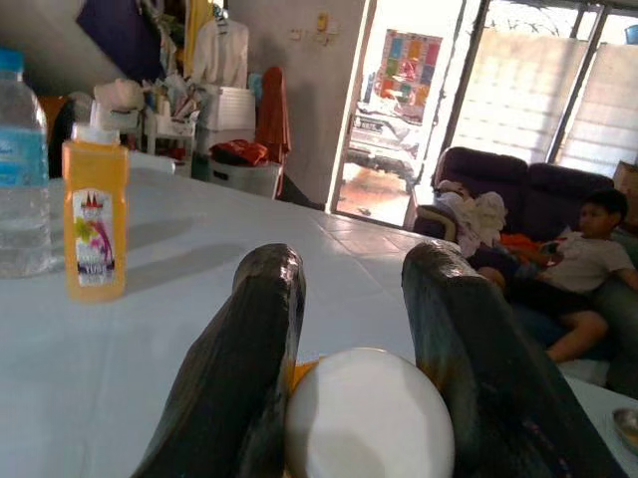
Measured from the camera, the point at <22, 215> is 39.4 centimetres away.
From the viewpoint of this photo, the white-capped orange bottle located at <367, 422> is 6.3 centimetres away.
Straight-line distance, the white-capped orange bottle located at <367, 422> to the point at <90, 308>: 39.0 centimetres.
In camera coordinates, the point at <81, 143> has a depth of 34.8 centimetres.
